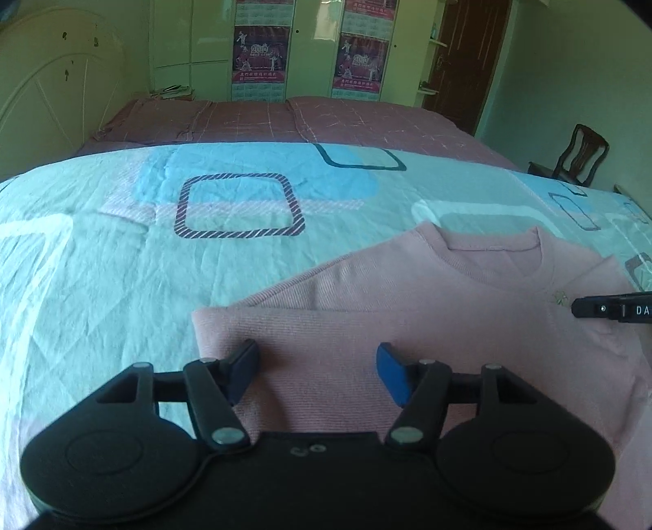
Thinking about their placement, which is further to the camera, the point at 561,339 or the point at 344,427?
the point at 561,339

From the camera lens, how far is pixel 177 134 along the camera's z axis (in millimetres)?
1050

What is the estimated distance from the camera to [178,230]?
217mm

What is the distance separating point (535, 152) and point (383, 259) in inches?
124.01

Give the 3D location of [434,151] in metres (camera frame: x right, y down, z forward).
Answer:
(0.456, -0.501, 1.075)

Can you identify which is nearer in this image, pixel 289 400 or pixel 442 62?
pixel 289 400

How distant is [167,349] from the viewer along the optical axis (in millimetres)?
149

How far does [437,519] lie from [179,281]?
0.615 ft

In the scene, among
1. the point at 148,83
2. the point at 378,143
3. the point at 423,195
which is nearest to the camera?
the point at 423,195

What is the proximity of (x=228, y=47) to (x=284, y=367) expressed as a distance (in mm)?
2248

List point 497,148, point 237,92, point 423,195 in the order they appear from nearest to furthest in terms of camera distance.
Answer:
point 423,195, point 237,92, point 497,148

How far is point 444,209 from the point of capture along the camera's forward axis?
303 millimetres

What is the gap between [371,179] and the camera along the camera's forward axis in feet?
1.055

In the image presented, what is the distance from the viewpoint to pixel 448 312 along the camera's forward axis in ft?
0.640

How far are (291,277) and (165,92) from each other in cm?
217.1

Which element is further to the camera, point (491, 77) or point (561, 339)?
point (491, 77)

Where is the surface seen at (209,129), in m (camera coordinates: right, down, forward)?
(-0.477, -0.647, 1.148)

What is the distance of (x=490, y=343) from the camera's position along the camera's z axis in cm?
17.8

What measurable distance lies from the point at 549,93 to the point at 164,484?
133.28 inches

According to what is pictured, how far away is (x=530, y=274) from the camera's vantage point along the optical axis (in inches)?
9.63

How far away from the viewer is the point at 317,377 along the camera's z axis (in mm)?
149

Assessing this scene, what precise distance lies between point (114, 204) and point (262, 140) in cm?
98.7

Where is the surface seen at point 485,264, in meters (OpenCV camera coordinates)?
(0.147, -0.012, 0.241)
